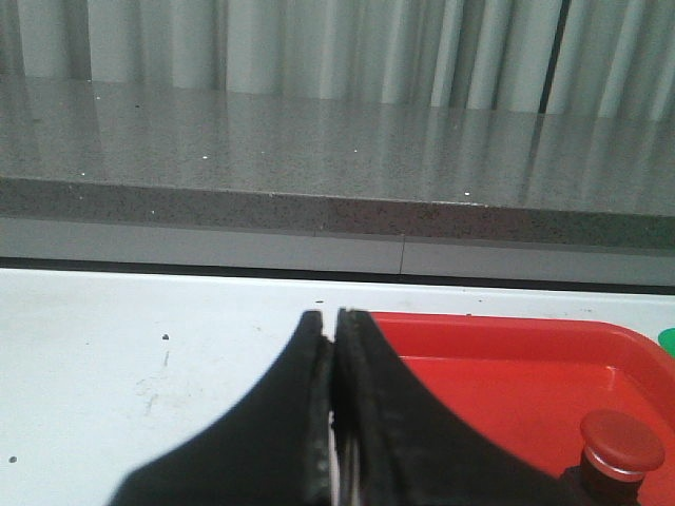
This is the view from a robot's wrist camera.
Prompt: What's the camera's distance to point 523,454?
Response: approx. 13.5 inches

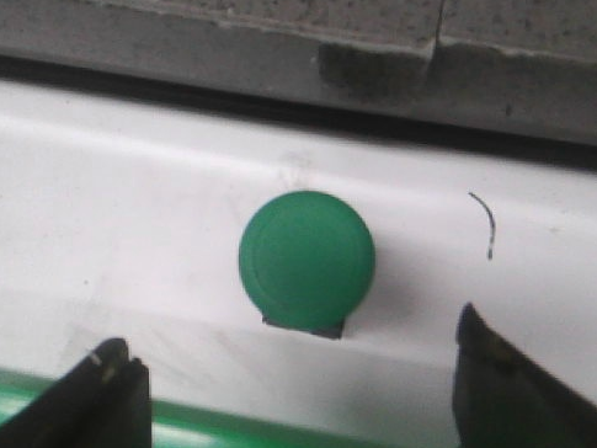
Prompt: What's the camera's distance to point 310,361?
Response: approx. 8.9 inches

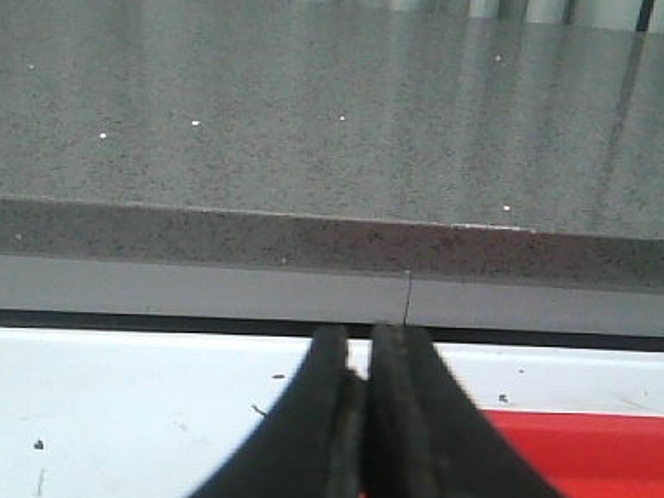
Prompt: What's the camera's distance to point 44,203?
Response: approx. 21.7 inches

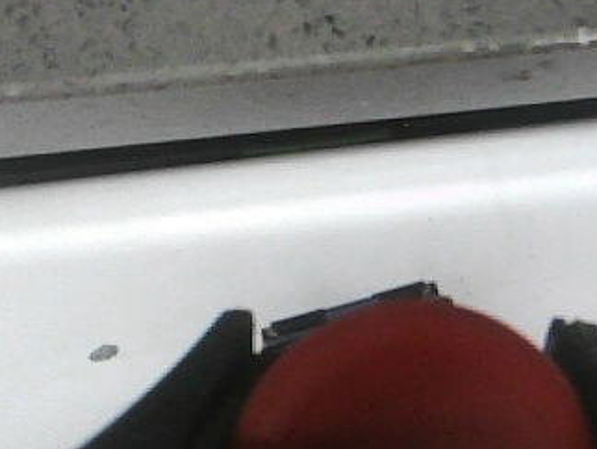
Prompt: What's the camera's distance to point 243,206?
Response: approx. 10.5 inches

